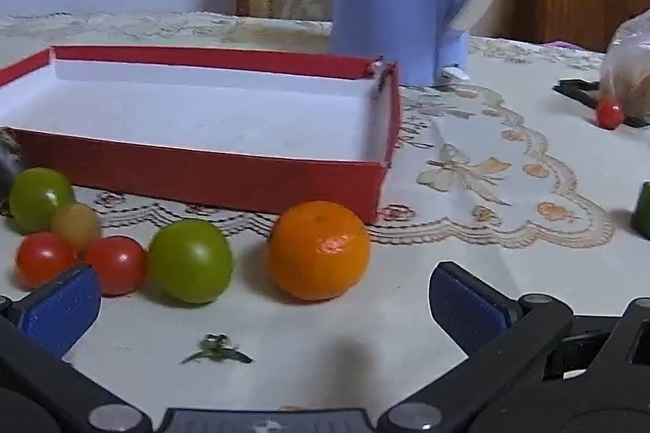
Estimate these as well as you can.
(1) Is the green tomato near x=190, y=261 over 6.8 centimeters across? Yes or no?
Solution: no
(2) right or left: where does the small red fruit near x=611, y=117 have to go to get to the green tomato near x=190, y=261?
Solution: left
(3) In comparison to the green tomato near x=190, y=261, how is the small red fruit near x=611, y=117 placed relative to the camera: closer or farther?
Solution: farther
